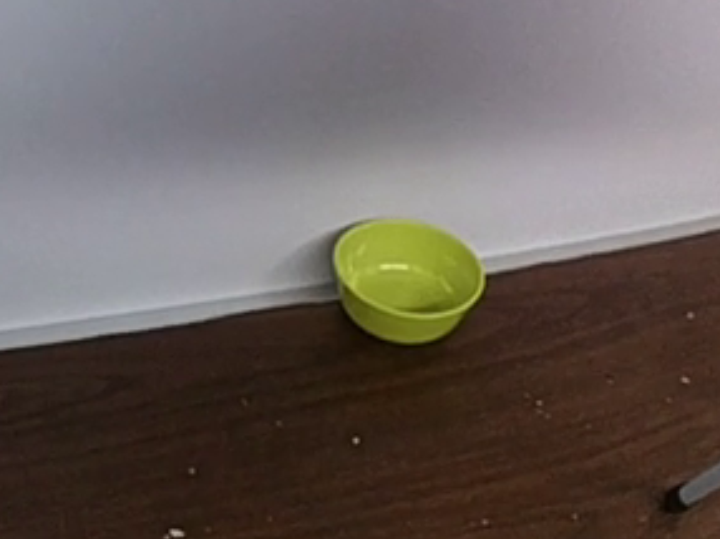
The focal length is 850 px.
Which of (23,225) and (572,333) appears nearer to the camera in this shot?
(23,225)

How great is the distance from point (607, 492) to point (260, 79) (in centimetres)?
36.8

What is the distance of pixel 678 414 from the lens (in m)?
0.62

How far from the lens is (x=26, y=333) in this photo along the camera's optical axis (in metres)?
0.58

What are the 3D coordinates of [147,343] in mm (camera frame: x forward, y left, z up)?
(599, 153, -55)

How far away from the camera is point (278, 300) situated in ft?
2.16

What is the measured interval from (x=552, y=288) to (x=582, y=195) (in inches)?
4.01

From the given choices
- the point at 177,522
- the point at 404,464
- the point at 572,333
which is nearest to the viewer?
the point at 177,522

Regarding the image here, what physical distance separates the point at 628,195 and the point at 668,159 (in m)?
0.05

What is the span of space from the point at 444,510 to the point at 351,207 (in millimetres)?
250

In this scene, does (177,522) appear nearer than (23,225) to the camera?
Yes

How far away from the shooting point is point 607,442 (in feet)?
1.94

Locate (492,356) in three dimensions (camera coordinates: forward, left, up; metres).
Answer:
(0.643, -0.101, -0.067)

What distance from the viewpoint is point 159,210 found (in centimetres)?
59.1

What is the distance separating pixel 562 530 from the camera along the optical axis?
52.7 cm

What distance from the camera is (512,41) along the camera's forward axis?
0.62m

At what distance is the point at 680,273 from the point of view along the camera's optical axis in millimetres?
766

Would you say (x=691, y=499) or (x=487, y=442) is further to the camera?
(x=487, y=442)

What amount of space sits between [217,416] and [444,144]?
27.4 centimetres

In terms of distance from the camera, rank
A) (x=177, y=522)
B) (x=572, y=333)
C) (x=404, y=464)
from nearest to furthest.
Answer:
(x=177, y=522) → (x=404, y=464) → (x=572, y=333)

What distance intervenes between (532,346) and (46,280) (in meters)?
0.37

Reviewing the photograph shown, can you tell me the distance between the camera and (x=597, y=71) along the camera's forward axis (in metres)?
0.68

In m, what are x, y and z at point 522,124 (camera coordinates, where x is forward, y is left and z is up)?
(0.679, -0.134, 0.117)
